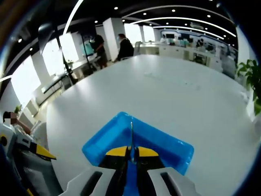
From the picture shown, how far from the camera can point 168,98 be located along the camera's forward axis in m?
0.28

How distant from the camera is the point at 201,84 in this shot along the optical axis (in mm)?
319

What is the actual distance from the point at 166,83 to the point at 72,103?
0.46m

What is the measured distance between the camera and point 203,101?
238 mm

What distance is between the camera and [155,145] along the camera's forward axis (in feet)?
0.54

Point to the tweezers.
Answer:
(132, 138)

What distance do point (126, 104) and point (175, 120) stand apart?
163mm

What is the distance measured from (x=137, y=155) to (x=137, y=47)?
1.96 m

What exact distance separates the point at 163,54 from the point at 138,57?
5.566 ft

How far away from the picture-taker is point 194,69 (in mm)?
464

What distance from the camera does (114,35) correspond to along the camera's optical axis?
98.83 inches

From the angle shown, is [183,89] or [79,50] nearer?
[183,89]

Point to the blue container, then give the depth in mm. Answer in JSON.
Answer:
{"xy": [163, 148], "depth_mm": 151}

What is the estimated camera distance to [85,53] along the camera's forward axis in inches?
52.88

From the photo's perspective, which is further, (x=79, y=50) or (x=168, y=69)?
(x=79, y=50)

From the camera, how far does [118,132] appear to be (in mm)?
198

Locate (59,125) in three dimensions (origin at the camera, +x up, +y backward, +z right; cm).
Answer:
(-8.4, -25.7, -29.1)

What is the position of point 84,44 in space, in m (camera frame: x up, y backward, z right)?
(1.218, -1.237, -0.943)

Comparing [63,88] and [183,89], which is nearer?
[183,89]
